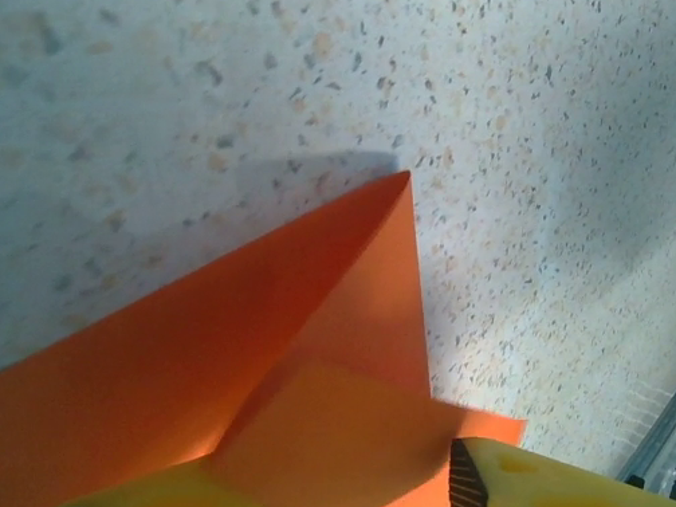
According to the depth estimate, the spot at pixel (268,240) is 9.7 cm from the camera.
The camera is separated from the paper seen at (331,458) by 7.9 cm.
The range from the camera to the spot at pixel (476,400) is 17.4 cm.
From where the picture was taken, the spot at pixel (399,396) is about 8.6 cm away.
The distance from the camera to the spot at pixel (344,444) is 8.1 cm.
